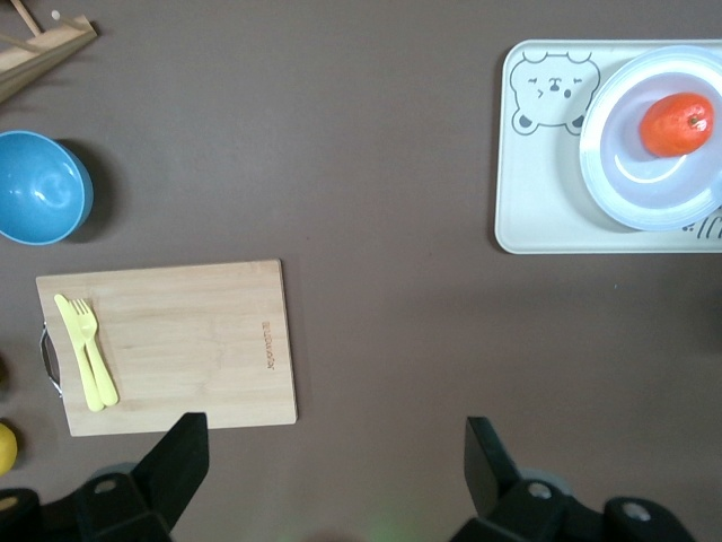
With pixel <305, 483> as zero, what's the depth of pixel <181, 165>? -9.3 centimeters
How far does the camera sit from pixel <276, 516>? 67.2 centimeters
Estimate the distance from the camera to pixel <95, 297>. 58.9 centimeters
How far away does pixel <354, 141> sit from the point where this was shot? 56.5 centimeters
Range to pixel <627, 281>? 60.4 centimeters
